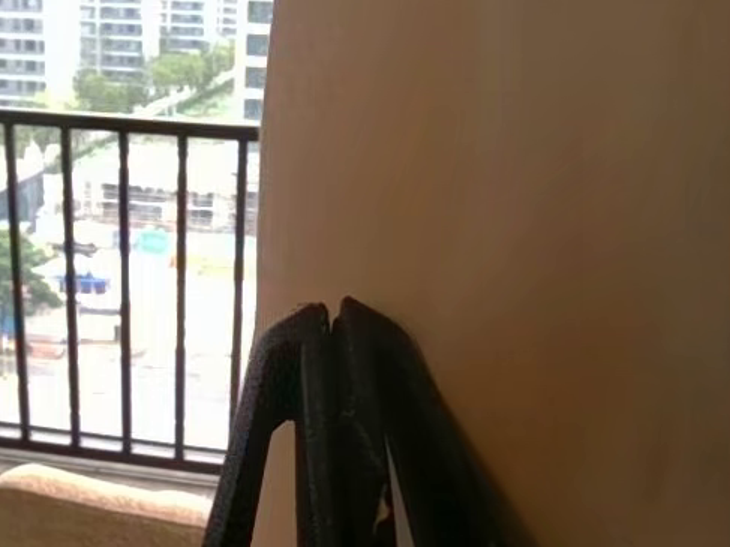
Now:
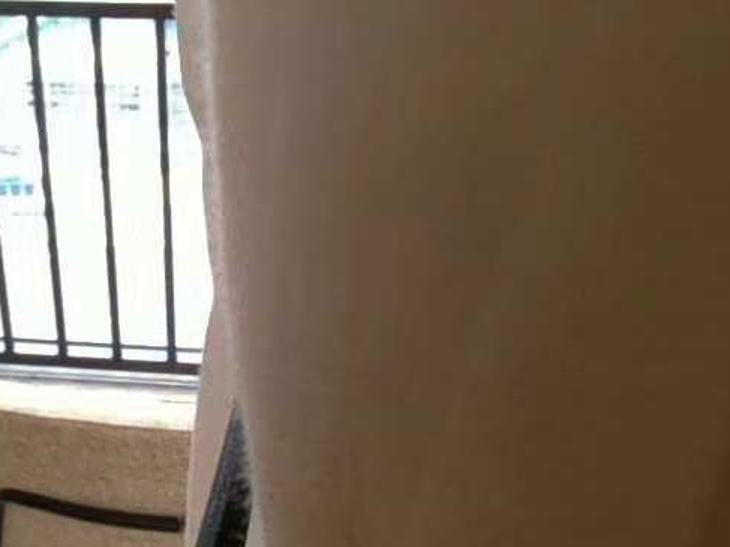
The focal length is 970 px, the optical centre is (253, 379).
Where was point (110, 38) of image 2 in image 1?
[195, 154]
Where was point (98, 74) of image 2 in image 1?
[181, 183]
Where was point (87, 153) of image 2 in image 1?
[164, 256]
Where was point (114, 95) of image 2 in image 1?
[194, 202]
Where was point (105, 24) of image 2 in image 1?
[192, 142]
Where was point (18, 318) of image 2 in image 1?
[87, 412]
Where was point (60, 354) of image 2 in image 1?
[125, 451]
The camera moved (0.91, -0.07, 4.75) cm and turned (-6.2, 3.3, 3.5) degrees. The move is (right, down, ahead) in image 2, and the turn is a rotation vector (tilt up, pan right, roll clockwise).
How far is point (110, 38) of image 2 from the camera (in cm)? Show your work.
Same point in image 1: (195, 154)
Lens distortion: small
Corrected for the turn = (195, 154) rotated by (6.2, -3.3, -3.5) degrees = (118, 44)
Disparity in x = 118 - 110 = 8 px, too small to triangulate
Depth by eye ≈ 187.0 cm
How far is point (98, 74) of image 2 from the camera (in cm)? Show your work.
Same point in image 1: (181, 183)
Lens distortion: small
Corrected for the turn = (181, 183) rotated by (6.2, -3.3, -3.5) degrees = (106, 76)
Disparity in x = 106 - 98 = 8 px, too small to triangulate
Depth by eye ≈ 190.4 cm
